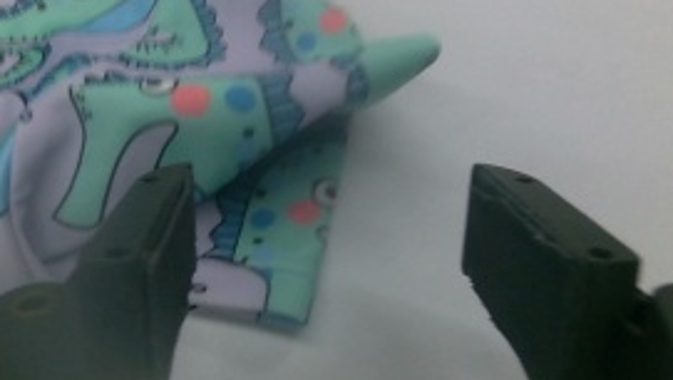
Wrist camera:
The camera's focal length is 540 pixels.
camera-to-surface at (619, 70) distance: 7.3 inches.
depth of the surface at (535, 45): 7.4 inches.
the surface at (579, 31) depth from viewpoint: 7.6 inches.
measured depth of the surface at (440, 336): 5.1 inches.
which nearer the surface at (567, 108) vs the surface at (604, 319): The surface at (604, 319).
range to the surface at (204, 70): 5.9 inches.
